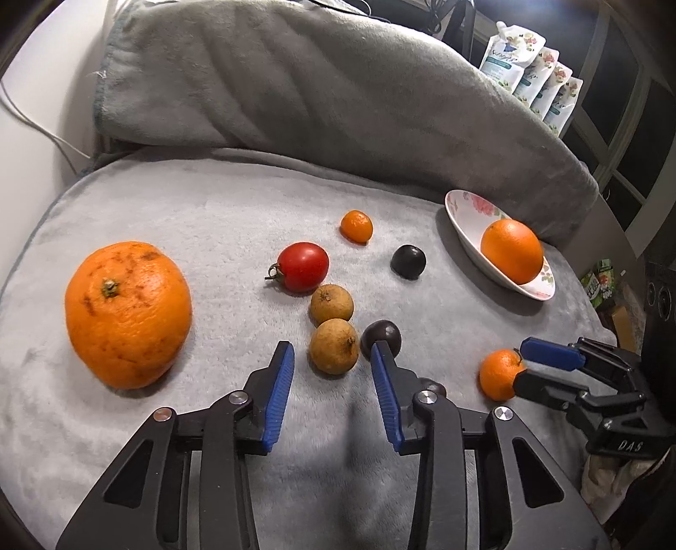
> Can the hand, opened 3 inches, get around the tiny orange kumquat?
yes
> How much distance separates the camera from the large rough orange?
3.1 inches
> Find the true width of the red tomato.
1.3 inches
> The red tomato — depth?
6.1 inches
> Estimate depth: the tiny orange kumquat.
8.2 inches
